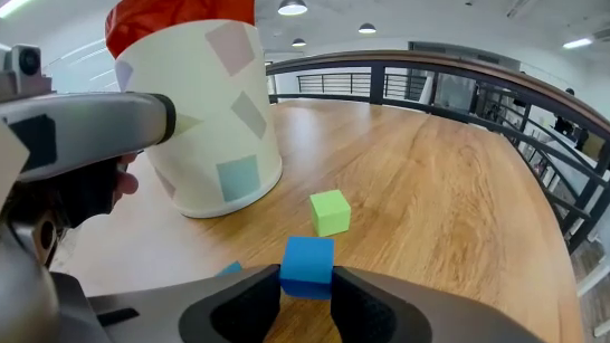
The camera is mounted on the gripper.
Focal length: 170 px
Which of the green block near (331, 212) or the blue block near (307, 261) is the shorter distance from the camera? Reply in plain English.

Of the green block near (331, 212) and the blue block near (307, 261), the camera is closer to the blue block.

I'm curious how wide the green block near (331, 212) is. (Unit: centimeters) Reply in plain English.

For the green block near (331, 212), the width is 3.4 centimeters.

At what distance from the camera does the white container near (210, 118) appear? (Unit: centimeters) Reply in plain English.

The distance from the camera to the white container near (210, 118) is 13.9 centimeters.

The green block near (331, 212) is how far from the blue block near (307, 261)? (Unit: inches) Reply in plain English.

The 3D distance between the blue block near (307, 261) and the green block near (331, 212) comes to 2.1 inches.

